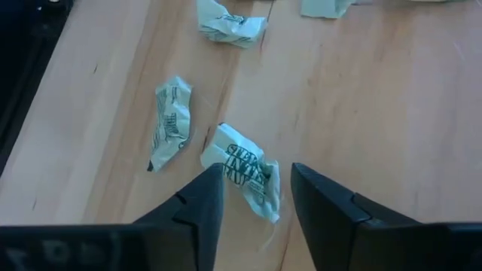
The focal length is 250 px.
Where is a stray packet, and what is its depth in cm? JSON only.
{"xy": [253, 172], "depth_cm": 11.2}
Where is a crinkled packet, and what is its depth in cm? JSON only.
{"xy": [224, 27], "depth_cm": 13.4}
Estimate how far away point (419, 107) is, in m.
0.115
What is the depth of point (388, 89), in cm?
12.0
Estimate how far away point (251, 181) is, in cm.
11.2
